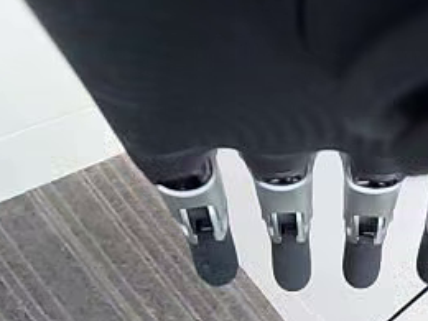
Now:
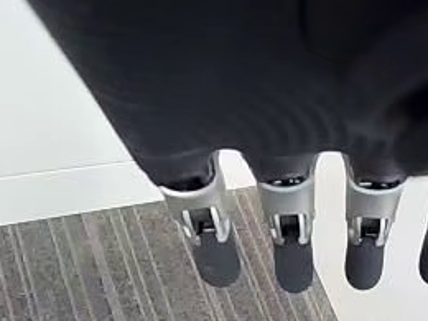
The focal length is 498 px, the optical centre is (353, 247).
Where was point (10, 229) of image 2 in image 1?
out of view
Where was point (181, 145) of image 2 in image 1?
on the gripper
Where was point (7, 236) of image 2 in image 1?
out of view
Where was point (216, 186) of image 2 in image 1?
on the gripper
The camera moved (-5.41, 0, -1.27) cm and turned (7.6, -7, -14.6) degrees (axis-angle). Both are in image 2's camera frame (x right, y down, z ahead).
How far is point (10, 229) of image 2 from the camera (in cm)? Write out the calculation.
Match in image 1: out of view, so can't triangulate
Depth by eye ≈ 60.7 cm
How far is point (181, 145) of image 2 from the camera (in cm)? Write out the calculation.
Match in image 1: it moves with the camera, so can't triangulate
Depth by eye ≈ 8.3 cm
